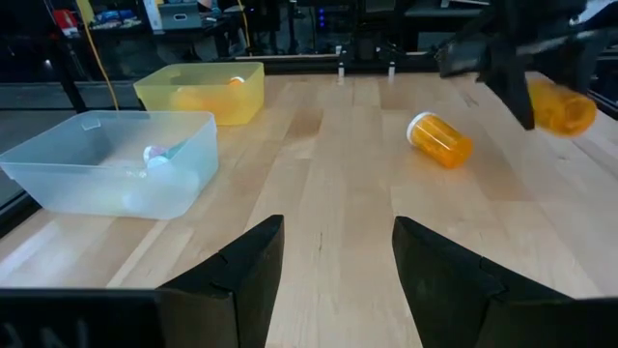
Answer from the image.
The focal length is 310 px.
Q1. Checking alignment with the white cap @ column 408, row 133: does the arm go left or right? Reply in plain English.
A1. The lateral correction needed for the white cap @ column 408, row 133 is to the right.

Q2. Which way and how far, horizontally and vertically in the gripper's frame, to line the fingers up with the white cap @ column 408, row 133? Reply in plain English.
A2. To line the gripper up with the white cap @ column 408, row 133 in its own frame, it should move 11.1 cm to the right and 2.7 cm down.

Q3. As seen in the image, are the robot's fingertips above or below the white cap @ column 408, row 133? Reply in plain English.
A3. The robot's fingertips appear below the white cap @ column 408, row 133 in the image.

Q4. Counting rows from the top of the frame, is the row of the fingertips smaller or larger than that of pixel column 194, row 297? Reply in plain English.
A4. The row number is smaller for the fingertips.

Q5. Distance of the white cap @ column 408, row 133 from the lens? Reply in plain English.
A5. The white cap @ column 408, row 133 has a depth from the camera of 39.2 cm.

